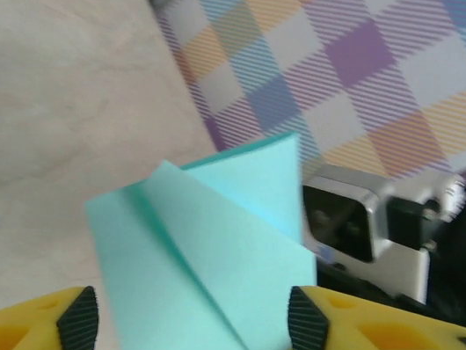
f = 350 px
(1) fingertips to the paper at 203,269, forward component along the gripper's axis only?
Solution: about 3.5 cm
